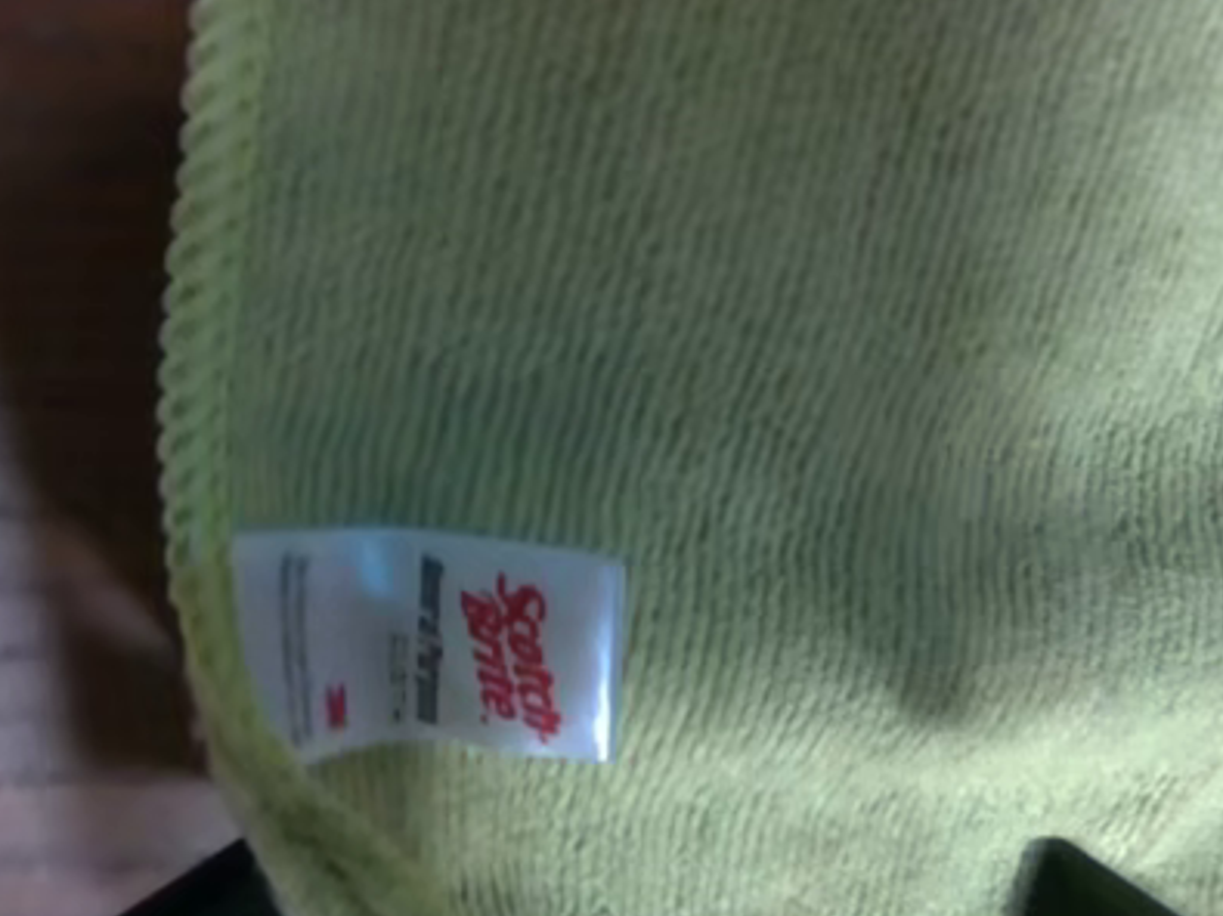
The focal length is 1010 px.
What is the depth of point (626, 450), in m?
0.102
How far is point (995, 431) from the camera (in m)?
0.113
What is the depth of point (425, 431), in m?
0.096
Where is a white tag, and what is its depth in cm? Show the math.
Location: (425, 635)
Opposite edges: (243, 645), (620, 645)
Span in the image = 620 - 243 = 377 px
Real span: about 3.7 cm
Depth = focal length * real span / span in the image = 1010 * 3.7 / 377 = 9.9 cm
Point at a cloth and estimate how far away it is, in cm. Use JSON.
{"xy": [1023, 314], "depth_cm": 10.9}
